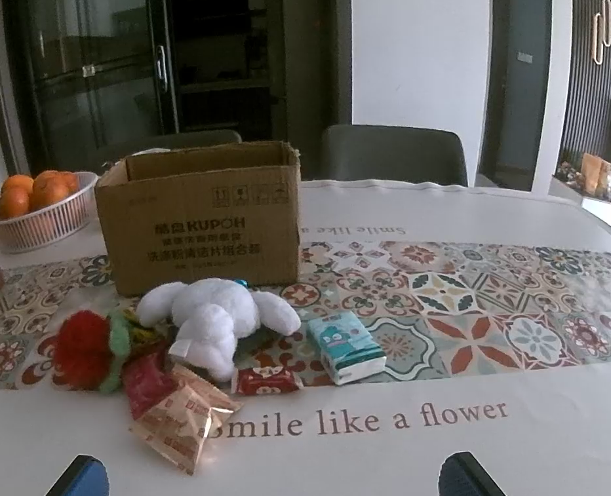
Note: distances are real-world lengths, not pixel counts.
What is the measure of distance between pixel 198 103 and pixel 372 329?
5.190ft

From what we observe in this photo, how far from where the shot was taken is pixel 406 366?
0.376 meters

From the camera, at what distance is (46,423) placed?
295mm

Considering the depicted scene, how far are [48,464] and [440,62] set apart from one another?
5.852ft

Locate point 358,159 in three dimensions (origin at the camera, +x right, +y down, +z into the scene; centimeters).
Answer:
(12.4, -20.9, 92.4)

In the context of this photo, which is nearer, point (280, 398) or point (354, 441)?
point (354, 441)

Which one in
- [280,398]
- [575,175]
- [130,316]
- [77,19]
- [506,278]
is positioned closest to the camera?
[280,398]

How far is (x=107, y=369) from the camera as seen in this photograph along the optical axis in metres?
0.328

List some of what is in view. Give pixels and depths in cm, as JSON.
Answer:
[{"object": "white plush bunny", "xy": [214, 316], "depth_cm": 32.6}, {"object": "red pompom", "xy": [83, 352], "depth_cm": 32.0}, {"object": "teal tissue pack", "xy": [345, 348], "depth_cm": 35.7}, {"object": "cardboard box", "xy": [201, 230], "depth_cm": 44.9}, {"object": "fruit basket", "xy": [40, 217], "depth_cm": 61.2}]

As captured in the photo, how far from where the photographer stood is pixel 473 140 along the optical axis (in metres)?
1.688

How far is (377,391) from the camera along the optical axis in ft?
1.136

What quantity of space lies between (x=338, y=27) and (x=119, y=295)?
1395 mm

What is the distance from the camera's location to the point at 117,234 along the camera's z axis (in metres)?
0.435

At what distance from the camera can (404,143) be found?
37.34 inches

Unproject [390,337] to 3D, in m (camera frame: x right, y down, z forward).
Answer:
(0.091, 0.092, 0.415)

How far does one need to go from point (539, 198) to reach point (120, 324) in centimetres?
95.1

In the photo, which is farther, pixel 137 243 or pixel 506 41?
pixel 506 41

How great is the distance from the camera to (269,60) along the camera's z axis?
5.506 ft
